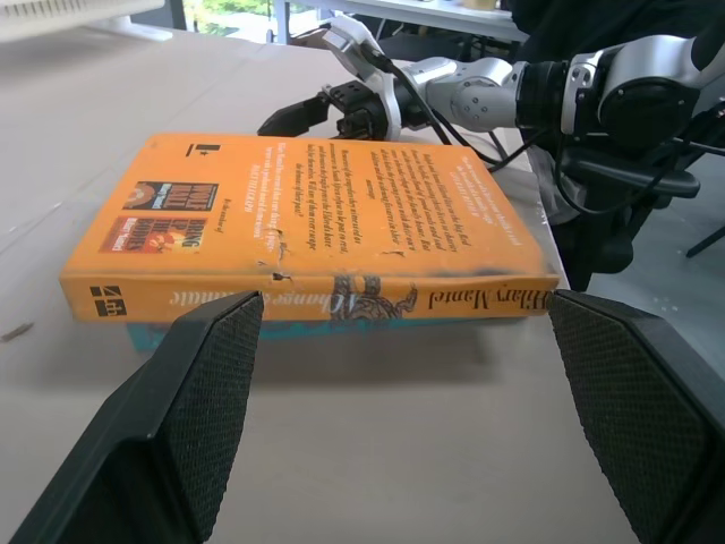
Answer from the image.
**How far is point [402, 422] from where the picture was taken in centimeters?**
It's 21.1 centimetres away.

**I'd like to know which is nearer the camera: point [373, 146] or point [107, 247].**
Point [107, 247] is nearer the lens.

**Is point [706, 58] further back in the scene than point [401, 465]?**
yes

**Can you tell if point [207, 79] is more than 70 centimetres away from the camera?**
no

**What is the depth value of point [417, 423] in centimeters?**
I'd estimate 21.2 centimetres.

